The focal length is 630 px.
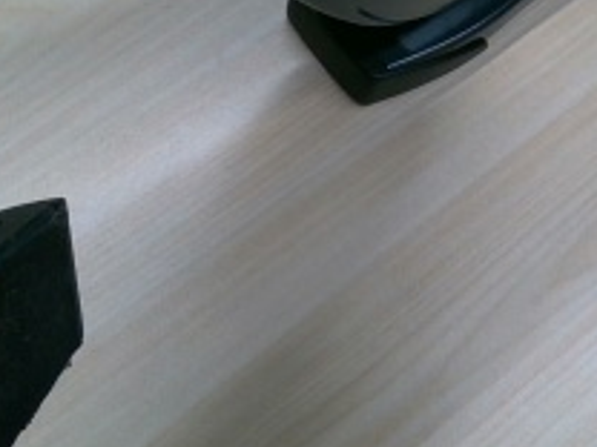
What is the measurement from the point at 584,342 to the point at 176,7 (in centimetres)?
16.7

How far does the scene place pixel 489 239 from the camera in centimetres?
18.8

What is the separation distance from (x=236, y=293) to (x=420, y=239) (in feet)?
0.19

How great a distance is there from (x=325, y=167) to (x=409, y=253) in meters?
0.04

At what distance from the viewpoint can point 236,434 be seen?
16.6 cm

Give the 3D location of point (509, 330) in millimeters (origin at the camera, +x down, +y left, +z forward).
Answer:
(32, -62, 179)

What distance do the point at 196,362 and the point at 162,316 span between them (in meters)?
0.02

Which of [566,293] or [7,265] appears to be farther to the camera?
[566,293]

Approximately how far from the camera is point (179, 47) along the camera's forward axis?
0.20 m

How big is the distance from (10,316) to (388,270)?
12.1 centimetres

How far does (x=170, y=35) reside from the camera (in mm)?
204

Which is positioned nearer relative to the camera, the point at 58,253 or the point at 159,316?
the point at 58,253

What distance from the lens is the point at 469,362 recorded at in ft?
0.57

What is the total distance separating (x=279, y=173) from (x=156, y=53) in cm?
5.7

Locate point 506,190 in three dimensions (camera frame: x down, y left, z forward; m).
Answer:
(-0.010, -0.066, 0.193)

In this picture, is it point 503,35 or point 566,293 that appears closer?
point 566,293

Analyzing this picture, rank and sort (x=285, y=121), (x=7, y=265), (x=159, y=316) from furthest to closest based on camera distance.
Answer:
(x=285, y=121)
(x=159, y=316)
(x=7, y=265)

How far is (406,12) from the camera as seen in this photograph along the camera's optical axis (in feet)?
0.52

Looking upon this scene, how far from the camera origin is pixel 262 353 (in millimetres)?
173

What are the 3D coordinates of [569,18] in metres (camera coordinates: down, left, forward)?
(-0.074, -0.098, 0.217)

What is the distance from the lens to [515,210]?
0.628 feet

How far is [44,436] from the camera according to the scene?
16.3 centimetres

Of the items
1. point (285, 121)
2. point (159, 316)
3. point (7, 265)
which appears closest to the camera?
point (7, 265)
